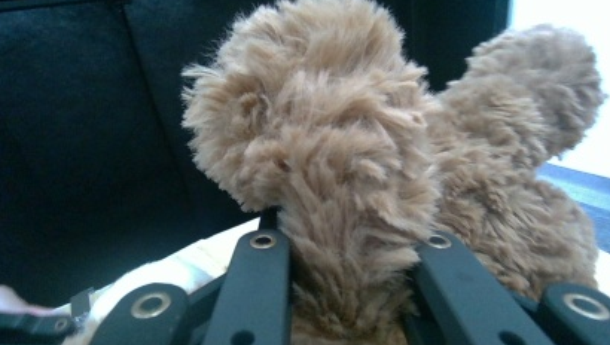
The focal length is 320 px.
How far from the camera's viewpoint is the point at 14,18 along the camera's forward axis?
77.5 cm

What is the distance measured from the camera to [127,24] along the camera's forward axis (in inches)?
35.09

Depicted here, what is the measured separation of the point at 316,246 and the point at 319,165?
1.9 centimetres

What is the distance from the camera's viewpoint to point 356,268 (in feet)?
0.24

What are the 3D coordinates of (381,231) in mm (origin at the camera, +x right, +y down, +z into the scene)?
(18, 14, 75)

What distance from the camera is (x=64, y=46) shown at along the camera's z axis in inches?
33.13

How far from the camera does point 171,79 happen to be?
99.2 cm

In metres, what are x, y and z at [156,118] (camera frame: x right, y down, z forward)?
(-0.463, -0.170, 1.004)

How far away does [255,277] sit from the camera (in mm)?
62

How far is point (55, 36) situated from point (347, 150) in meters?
1.06

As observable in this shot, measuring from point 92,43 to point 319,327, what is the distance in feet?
3.47

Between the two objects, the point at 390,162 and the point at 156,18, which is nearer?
the point at 390,162

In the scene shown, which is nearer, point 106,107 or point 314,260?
point 314,260

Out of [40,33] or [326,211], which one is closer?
[326,211]

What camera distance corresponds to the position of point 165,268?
454 millimetres

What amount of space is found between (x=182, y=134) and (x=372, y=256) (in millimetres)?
1071

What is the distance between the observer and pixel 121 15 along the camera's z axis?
34.60 inches

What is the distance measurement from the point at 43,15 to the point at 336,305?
3.514 feet

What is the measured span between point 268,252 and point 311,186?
0.059 ft

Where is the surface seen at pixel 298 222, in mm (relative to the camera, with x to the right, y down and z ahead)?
(-2, 12, 78)

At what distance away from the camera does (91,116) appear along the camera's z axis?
0.92 m
